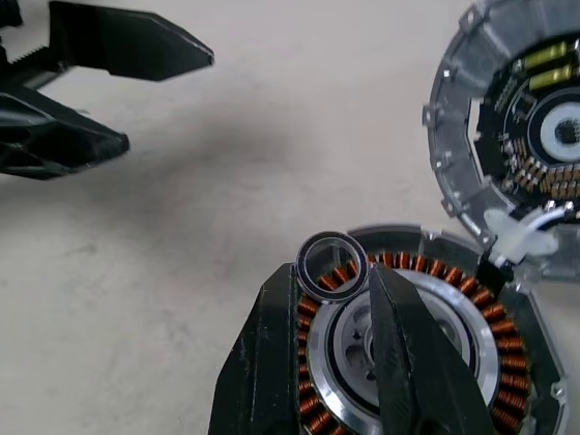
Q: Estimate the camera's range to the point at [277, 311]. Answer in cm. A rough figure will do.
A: approx. 8 centimeters
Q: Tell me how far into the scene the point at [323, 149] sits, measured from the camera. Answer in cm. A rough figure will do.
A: approx. 22 centimeters
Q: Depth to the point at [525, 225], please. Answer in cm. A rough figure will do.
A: approx. 12 centimeters
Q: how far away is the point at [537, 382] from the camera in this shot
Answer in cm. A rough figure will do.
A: approx. 11 centimeters
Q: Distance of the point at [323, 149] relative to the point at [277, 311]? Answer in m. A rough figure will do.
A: approx. 0.15 meters
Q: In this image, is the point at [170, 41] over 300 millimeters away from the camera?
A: no
